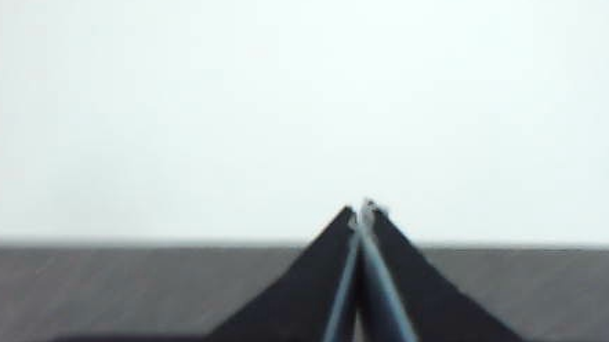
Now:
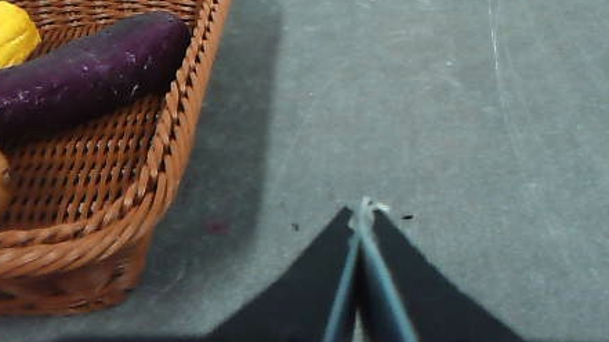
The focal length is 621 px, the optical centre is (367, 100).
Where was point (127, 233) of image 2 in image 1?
out of view
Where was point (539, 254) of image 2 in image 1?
out of view
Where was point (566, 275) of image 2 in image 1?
out of view
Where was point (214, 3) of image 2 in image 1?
out of view
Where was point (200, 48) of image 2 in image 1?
out of view
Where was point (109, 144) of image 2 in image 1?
out of view
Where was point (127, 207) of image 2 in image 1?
out of view
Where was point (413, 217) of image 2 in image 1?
out of view
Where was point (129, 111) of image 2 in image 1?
out of view
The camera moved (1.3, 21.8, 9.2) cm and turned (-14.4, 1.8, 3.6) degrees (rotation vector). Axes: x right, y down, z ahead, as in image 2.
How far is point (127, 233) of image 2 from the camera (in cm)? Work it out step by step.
Same point in image 1: out of view, so can't triangulate
Depth ≈ 20.8 cm
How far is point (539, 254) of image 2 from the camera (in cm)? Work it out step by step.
Same point in image 1: out of view, so can't triangulate
Depth ≈ 27.8 cm
